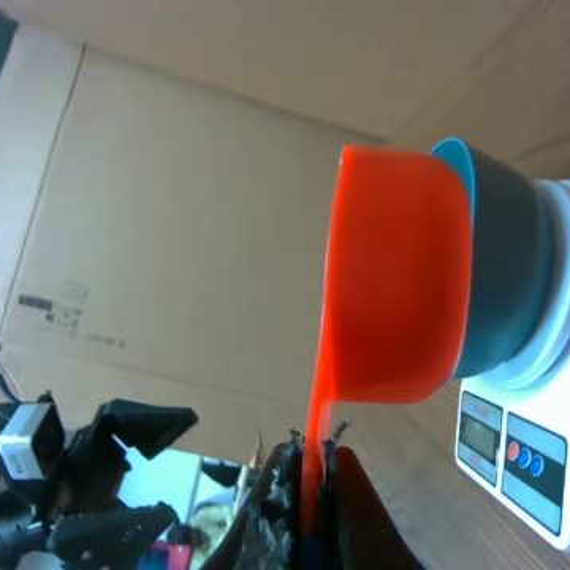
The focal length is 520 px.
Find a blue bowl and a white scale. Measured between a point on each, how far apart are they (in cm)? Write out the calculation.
Blue bowl: at (512, 238), depth ≈ 28.3 cm
White scale: at (532, 402), depth ≈ 32.1 cm
Offset in the image plane ≈ 10.3 cm
Depth offset = 32.1 - 28.3 = 3.8 cm
Straight-line distance = √(offset in the image plane² + depth offset²) = √(10.3² + 3.8²) = 11.0 cm
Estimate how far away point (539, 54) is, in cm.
47.7
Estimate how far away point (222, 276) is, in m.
1.097
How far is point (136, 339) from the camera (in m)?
1.093
